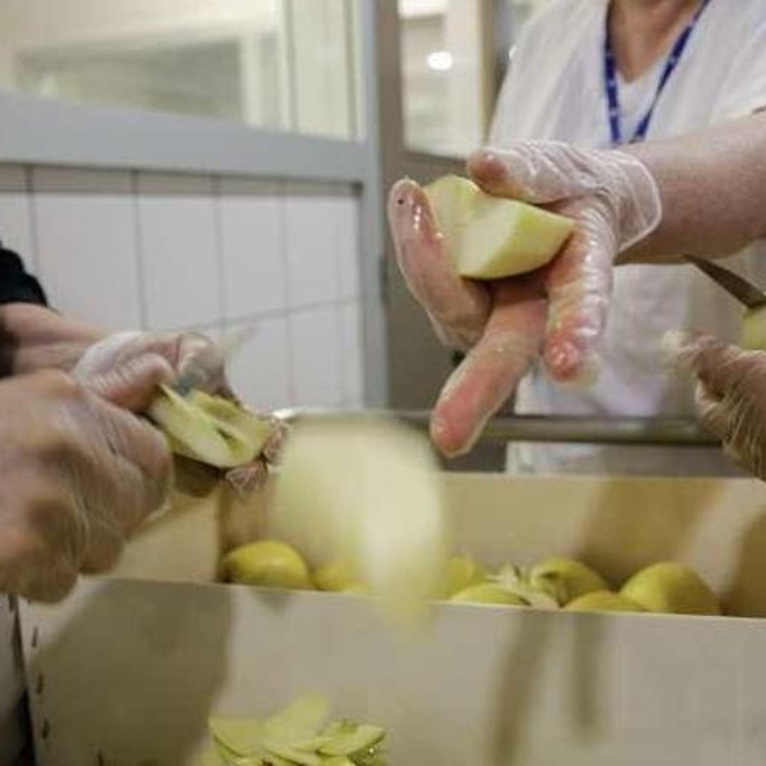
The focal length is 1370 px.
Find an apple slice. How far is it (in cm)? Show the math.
Pixel: (494, 231)
Edge pixels: (430, 208), (556, 253)
Span in pixels = sqrt((556 - 430)^2 + (253 - 208)^2) = 134 px
Real span ≈ 7.3 cm
Depth = focal length * real span / span in pixels = 1370 * 7.3 / 134 = 74.6 cm
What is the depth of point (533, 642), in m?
0.804
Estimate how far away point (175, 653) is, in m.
0.866
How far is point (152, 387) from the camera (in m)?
0.830
